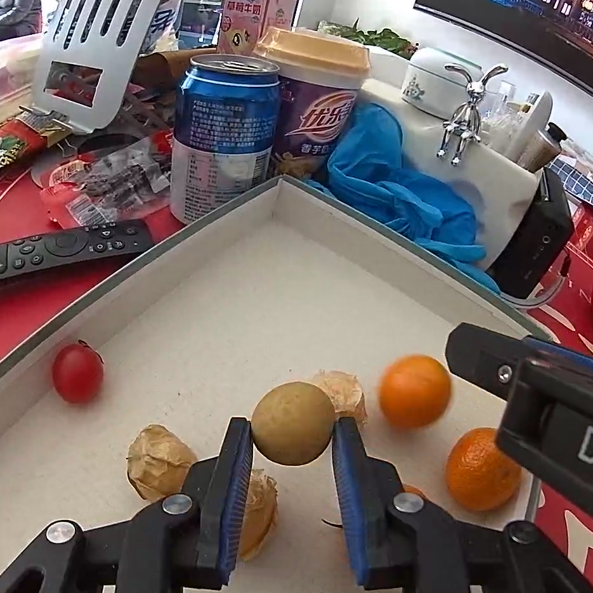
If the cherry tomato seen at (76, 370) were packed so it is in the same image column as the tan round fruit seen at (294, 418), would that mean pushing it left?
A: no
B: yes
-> A
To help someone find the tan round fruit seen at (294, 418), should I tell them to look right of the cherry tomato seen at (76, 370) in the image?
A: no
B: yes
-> B
